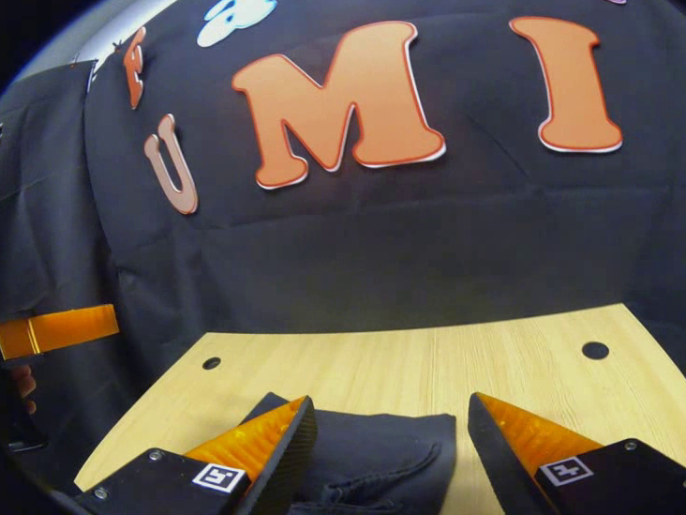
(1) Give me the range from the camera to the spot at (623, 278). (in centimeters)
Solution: About 40.8 cm.
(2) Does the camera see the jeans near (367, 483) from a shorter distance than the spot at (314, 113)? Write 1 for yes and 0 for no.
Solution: 1
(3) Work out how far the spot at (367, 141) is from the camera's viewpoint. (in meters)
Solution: About 0.450 m.
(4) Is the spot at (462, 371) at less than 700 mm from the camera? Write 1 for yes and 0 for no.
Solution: 1
